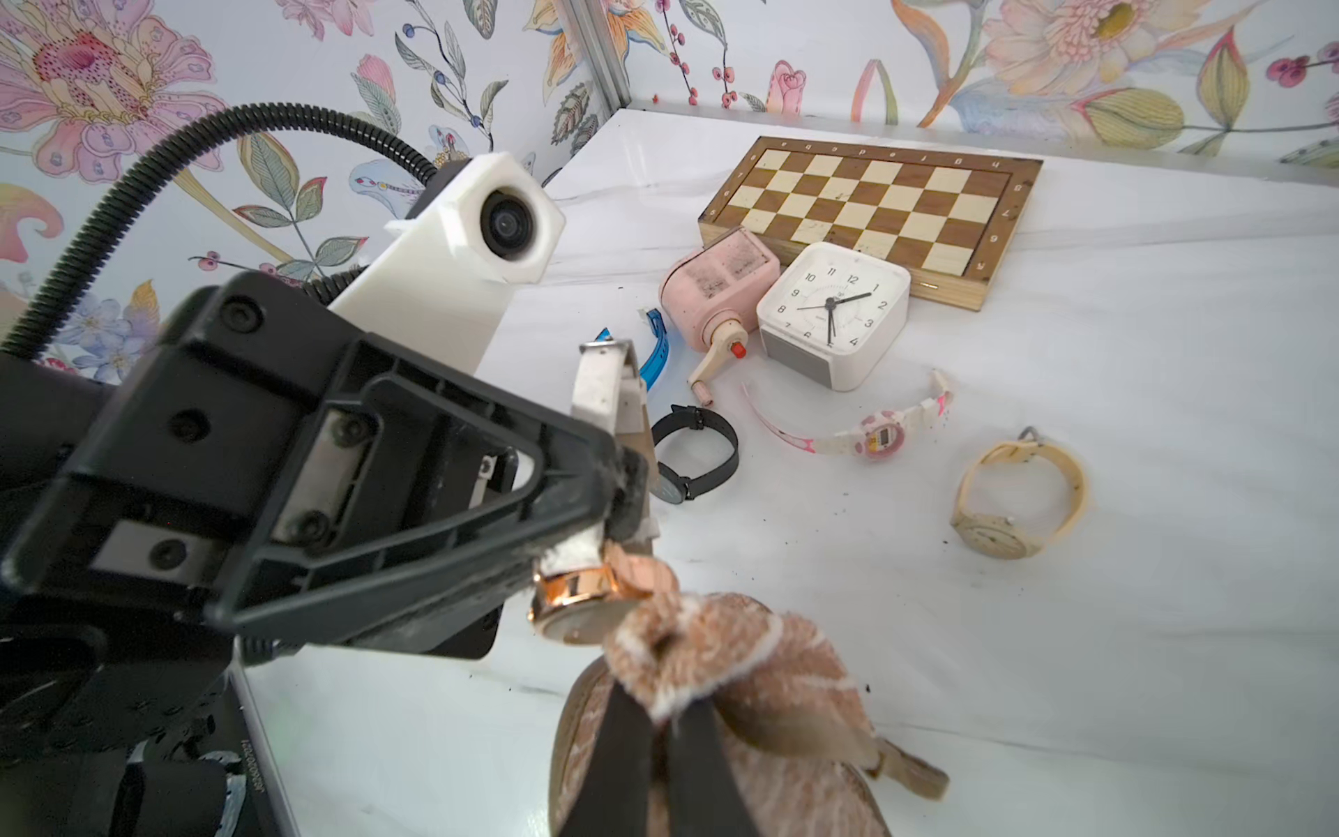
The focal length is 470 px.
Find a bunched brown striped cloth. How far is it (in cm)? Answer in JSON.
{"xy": [724, 653], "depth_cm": 7.9}
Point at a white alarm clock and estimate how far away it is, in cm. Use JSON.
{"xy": [834, 311], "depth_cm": 33.7}
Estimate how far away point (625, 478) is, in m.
0.086
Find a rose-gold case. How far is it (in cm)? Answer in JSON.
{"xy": [579, 602], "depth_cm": 8.0}
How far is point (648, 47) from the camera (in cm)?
63.3
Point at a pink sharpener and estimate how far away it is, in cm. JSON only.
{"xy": [713, 290], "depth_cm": 35.9}
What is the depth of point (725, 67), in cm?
57.9
